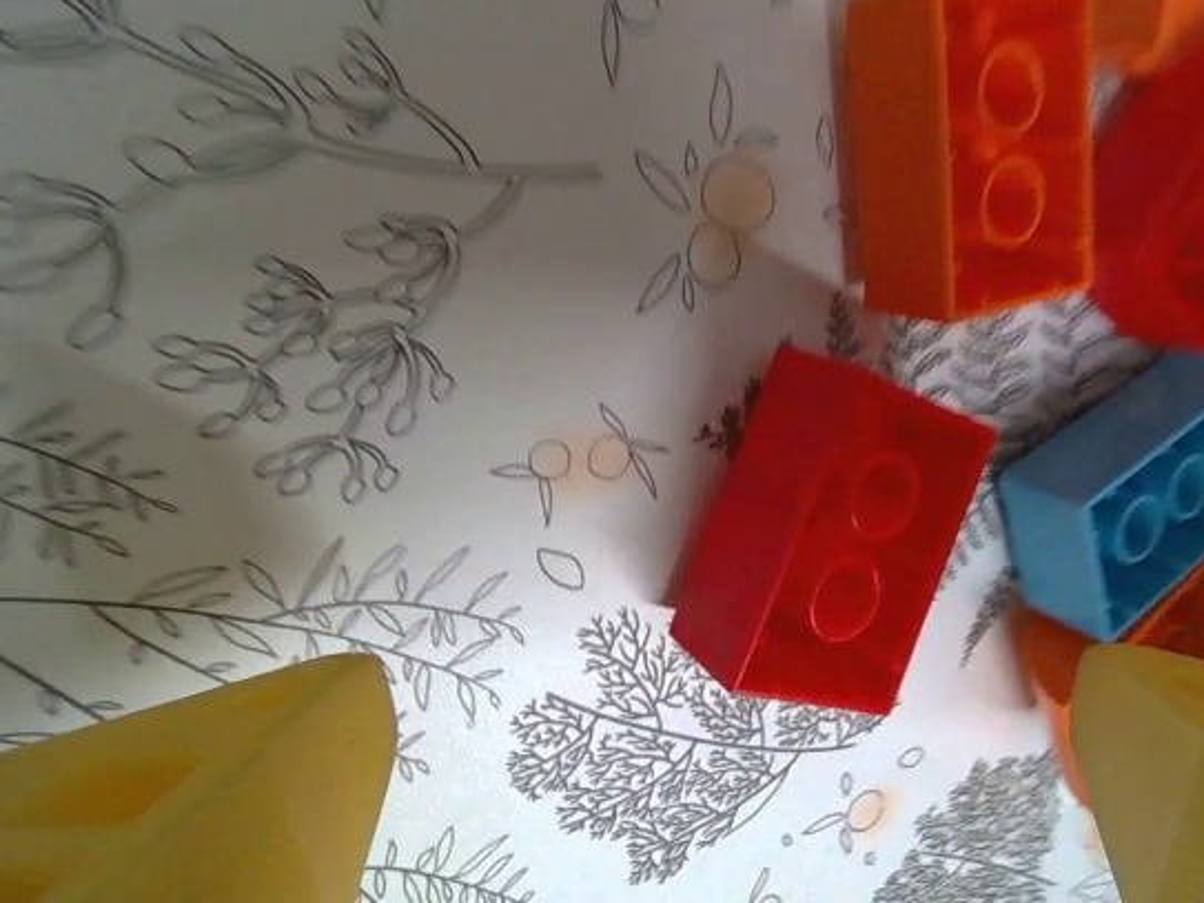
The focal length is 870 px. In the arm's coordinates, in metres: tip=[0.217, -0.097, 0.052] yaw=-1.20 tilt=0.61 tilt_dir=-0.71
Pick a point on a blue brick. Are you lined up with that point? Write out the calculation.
Blue brick: at (1154, 482)
Where the gripper would land if it went straight down: (586, 565)
Error right in the picture: about 0.107 m
Error up in the picture: about -0.002 m
Picture right, in the arm's axes = (cos(yaw), sin(yaw)) = (cos(-1.20), sin(-1.20)) = (0.362, -0.932)
Picture up, in the arm's axes = (-sin(yaw), cos(yaw)) = (0.932, 0.362)
Move = error right * picture right + error up * picture up = 0.107 * (0.362, -0.932) + (-0.002) * (0.932, 0.362) = (0.037, -0.100) m
Goal = tip + move = (0.217, -0.097) + (0.037, -0.100) = (0.254, -0.197) m
Distance to move = sqrt(0.037^2 + (-0.100)^2) = 0.107 m
Lined up (within 0.02 m)? 0.107 >= 0.02, so no
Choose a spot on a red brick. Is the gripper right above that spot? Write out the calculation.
Red brick: at (832, 522)
Where the gripper would land if it went straight down: (586, 565)
Error right in the picture: about 0.029 m
Error up in the picture: about 0.007 m
Picture right, in the arm's axes = (cos(yaw), sin(yaw)) = (cos(-1.20), sin(-1.20)) = (0.362, -0.932)
Picture up, in the arm's axes = (-sin(yaw), cos(yaw)) = (0.932, 0.362)
Move = error right * picture right + error up * picture up = 0.029 * (0.362, -0.932) + 0.007 * (0.932, 0.362) = (0.017, -0.024) m
Goal = tip + move = (0.217, -0.097) + (0.017, -0.024) = (0.234, -0.121) m
Distance to move = sqrt(0.017^2 + (-0.024)^2) = 0.029 m
Lined up (within 0.02 m)? 0.029 >= 0.02, so no
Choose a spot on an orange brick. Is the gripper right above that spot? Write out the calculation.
Orange brick: at (970, 138)
Where the gripper would land if it went straight down: (586, 565)
Error right in the picture: about 0.054 m
Error up in the picture: about 0.061 m
Picture right, in the arm's axes = (cos(yaw), sin(yaw)) = (cos(-1.20), sin(-1.20)) = (0.362, -0.932)
Picture up, in the arm's axes = (-sin(yaw), cos(yaw)) = (0.932, 0.362)
Move = error right * picture right + error up * picture up = 0.054 * (0.362, -0.932) + 0.061 * (0.932, 0.362) = (0.076, -0.028) m
Goal = tip + move = (0.217, -0.097) + (0.076, -0.028) = (0.293, -0.125) m
Distance to move = sqrt(0.076^2 + (-0.028)^2) = 0.081 m
Lined up (within 0.02 m)? 0.081 >= 0.02, so no
